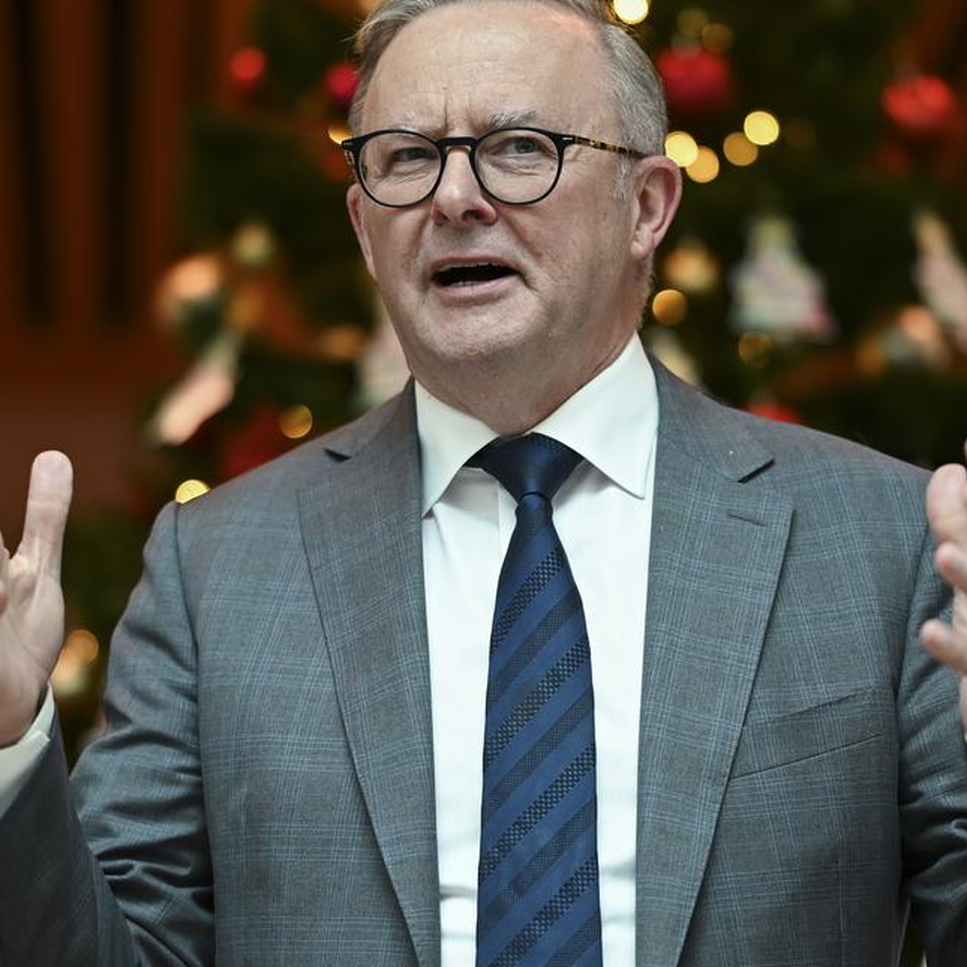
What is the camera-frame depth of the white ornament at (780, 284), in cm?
374.6
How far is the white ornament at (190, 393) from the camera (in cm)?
403.9
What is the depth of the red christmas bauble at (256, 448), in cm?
379.3
